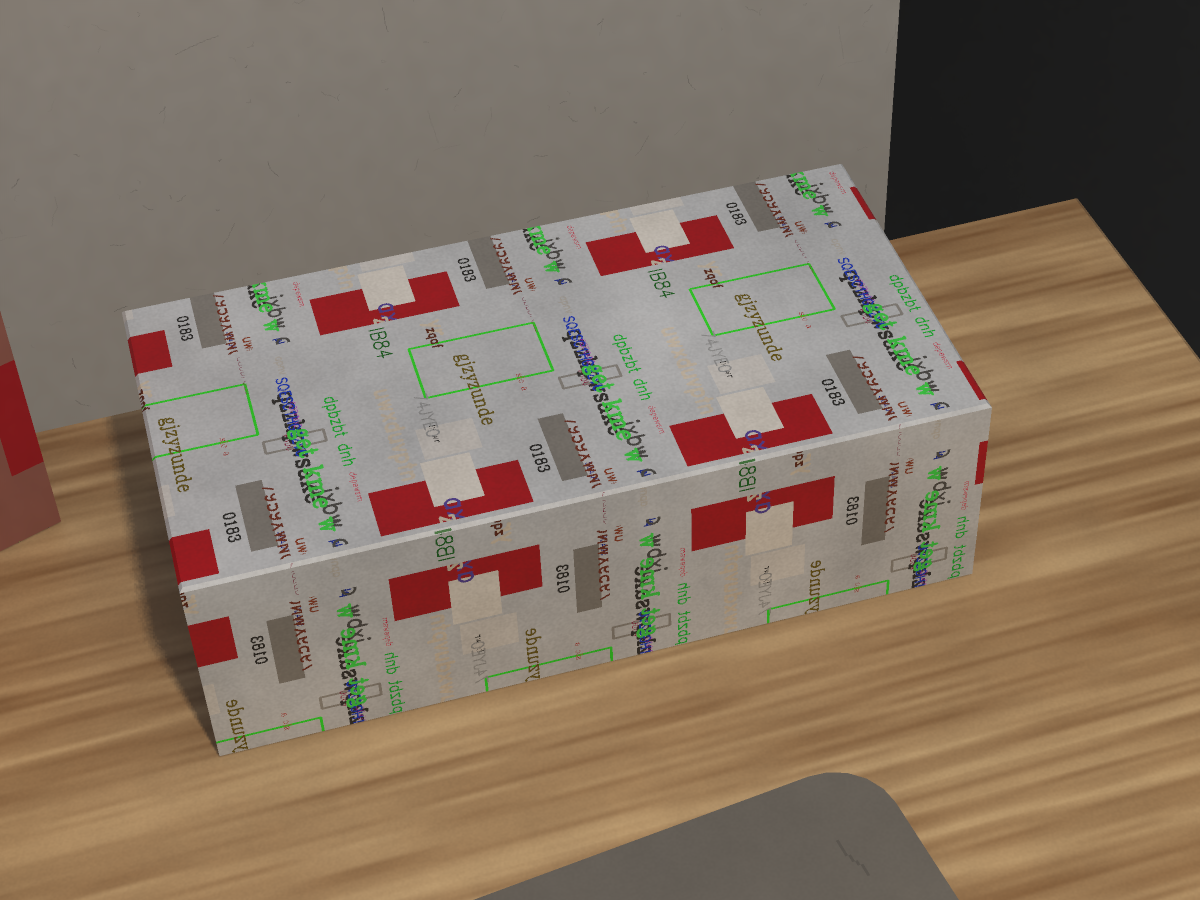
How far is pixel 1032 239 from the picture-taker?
0.630 meters

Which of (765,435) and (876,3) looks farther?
(876,3)

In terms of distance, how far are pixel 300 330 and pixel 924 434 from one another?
14.7 cm

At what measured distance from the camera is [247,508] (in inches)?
19.06

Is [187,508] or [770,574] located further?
[770,574]

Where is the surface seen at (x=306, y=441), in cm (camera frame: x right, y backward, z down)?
(-6.5, -49.9, -0.2)

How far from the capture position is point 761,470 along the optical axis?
19.40 inches

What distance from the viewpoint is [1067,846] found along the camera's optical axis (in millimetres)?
481

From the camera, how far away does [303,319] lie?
1.735 ft

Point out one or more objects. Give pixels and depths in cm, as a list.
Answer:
- box (551,451): 49.4 cm

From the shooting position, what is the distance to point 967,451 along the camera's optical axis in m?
0.508

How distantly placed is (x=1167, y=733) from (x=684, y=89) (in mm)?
342

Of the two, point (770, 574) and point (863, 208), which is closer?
point (770, 574)

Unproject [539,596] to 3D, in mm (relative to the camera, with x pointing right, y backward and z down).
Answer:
(-14, -500, 33)

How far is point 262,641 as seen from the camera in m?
0.485

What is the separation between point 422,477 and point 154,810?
0.314ft

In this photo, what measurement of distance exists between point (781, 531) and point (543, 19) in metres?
0.283

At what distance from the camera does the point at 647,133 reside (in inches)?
30.65
